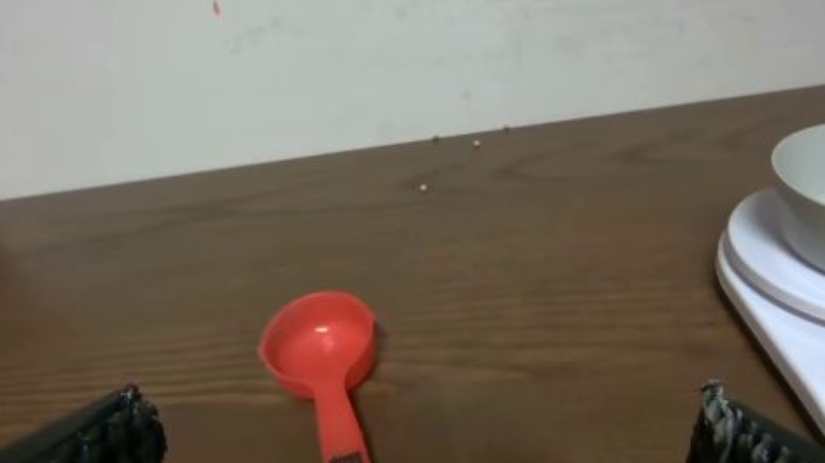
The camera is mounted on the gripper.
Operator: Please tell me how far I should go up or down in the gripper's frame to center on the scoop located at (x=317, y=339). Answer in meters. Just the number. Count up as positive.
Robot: -0.137
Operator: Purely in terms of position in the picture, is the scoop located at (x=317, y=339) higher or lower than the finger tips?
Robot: higher
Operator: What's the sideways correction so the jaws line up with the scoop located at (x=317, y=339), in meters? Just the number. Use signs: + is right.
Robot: -0.067
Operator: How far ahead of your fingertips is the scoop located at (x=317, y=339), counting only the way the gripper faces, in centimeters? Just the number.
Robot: 20.6
